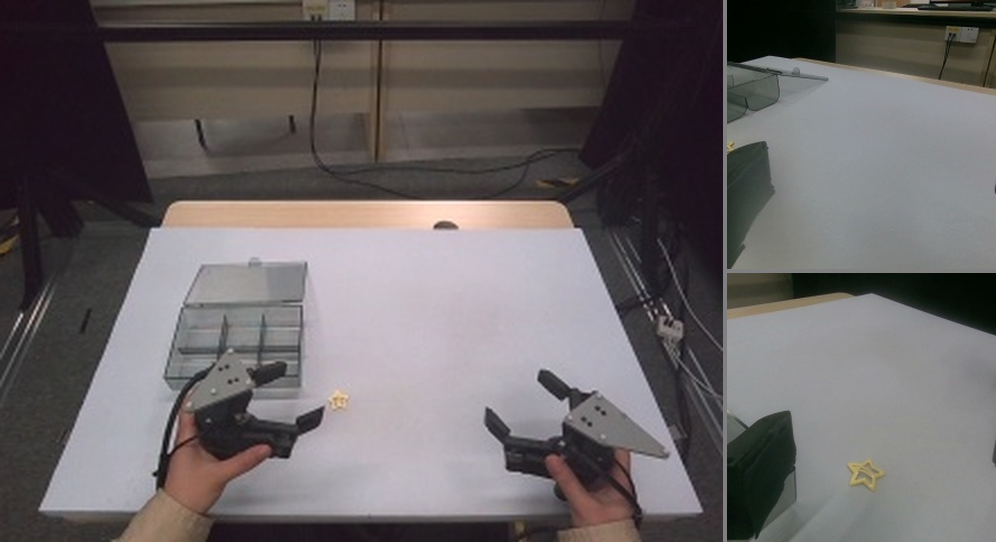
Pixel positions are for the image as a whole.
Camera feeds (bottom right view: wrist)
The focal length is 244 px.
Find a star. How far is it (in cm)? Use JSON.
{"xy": [865, 474], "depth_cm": 19.3}
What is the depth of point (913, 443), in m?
0.23
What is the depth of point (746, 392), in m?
0.25
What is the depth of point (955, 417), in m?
0.27
